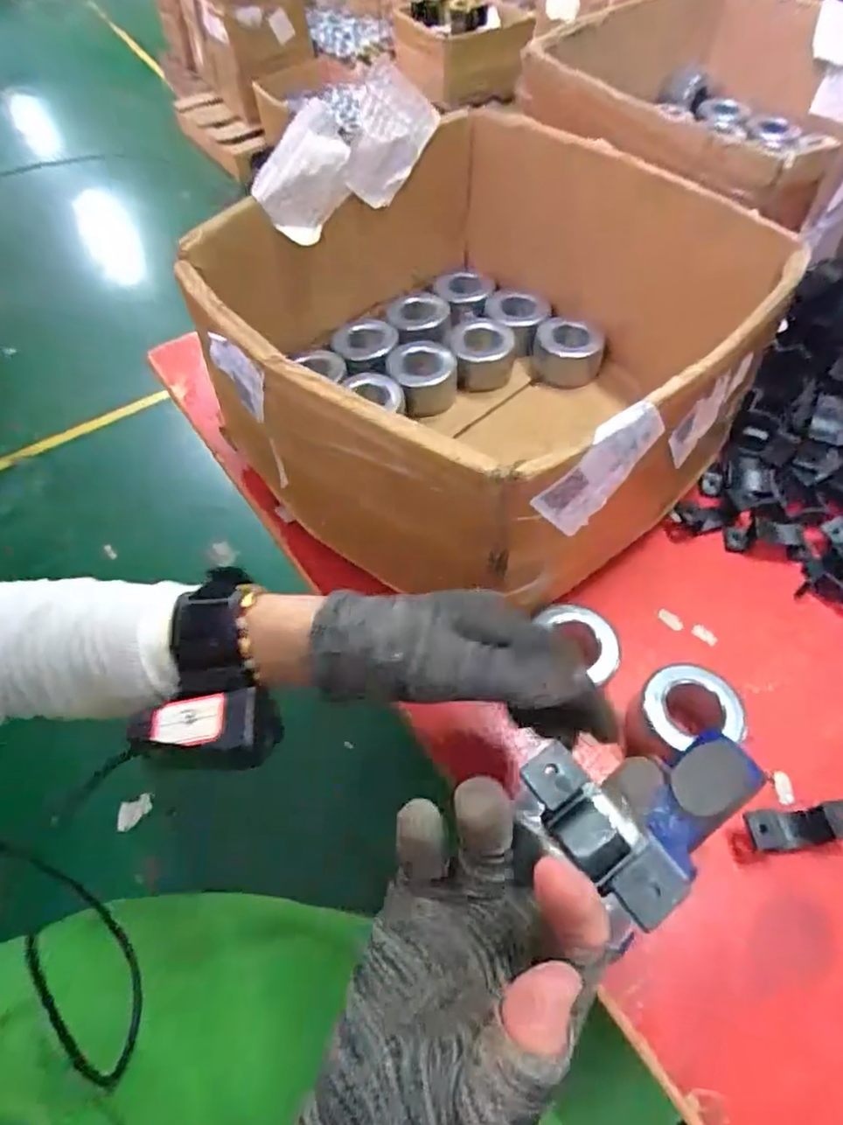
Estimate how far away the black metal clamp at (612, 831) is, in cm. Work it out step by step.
Edges: (520, 772), (691, 887)
True size: about 7.4 cm
Apparent size = sqrt((691 - 520)^2 + (887 - 772)^2) = 206 px
Focal length: about 630 px
Distance from the camera = focal length * true size / apparent size = 630 * 7.4 / 206 = 22.6 cm
